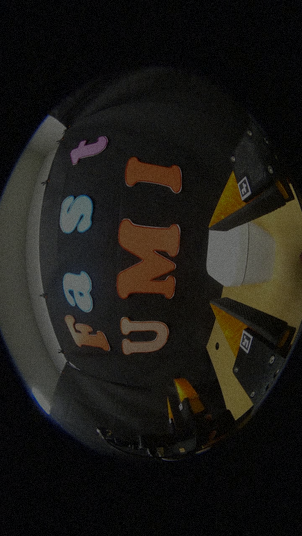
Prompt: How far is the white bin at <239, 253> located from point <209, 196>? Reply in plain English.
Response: The distance is about 425 mm.

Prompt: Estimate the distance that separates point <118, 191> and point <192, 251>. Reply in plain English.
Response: It's about 463 mm.

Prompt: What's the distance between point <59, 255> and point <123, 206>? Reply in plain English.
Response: Roughly 437 mm in a straight line.

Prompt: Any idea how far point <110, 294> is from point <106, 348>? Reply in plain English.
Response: Around 427 mm.

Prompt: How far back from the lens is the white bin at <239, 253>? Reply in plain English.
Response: That's 273 mm.

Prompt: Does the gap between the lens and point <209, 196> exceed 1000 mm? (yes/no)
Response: no

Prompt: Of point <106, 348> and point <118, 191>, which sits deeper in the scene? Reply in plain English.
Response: That would be point <106, 348>.

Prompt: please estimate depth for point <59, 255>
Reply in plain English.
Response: It's 515 mm away.

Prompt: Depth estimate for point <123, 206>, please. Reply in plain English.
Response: 510 mm.

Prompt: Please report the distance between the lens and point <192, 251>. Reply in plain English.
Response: Estimated at 599 mm.

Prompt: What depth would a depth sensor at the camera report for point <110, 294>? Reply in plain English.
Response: Roughly 592 mm from the viewpoint.

